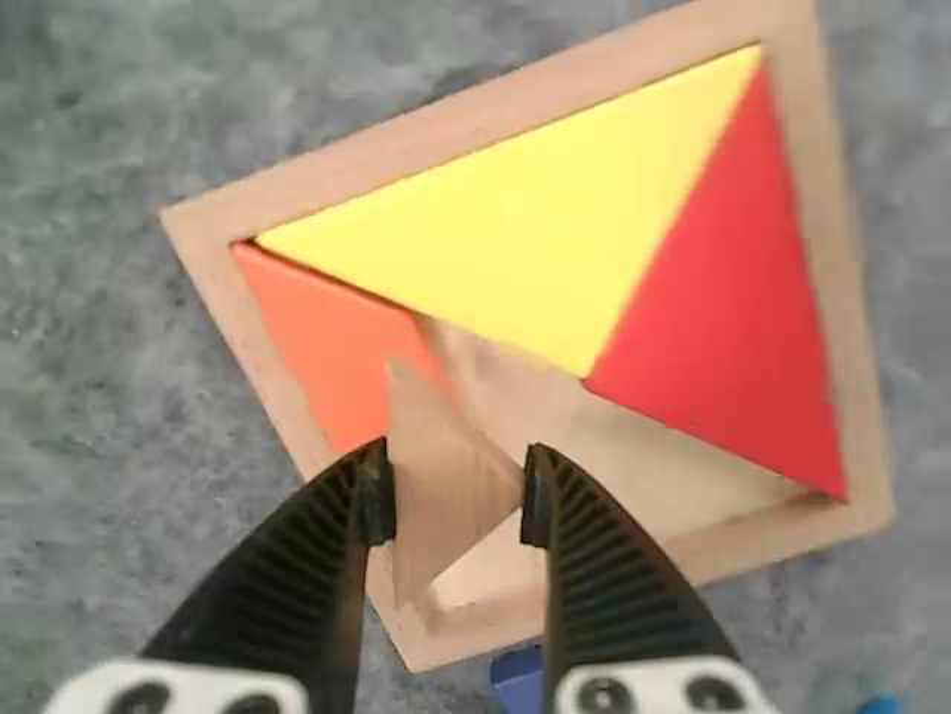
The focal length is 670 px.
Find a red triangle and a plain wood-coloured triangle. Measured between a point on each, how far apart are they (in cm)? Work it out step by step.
Red triangle: at (728, 313), depth ≈ 13.6 cm
Plain wood-coloured triangle: at (439, 438), depth ≈ 11.5 cm
Offset in the image plane ≈ 6.2 cm
Depth offset = 13.6 - 11.5 = 2.1 cm
Straight-line distance = √(offset in the image plane² + depth offset²) = √(6.2² + 2.1²) = 6.5 cm
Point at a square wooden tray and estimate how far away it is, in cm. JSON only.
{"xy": [491, 112], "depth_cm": 11.9}
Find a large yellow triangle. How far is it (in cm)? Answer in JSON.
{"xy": [550, 223], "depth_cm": 12.7}
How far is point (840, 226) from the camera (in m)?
0.133
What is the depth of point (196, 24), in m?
0.117
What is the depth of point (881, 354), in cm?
15.7
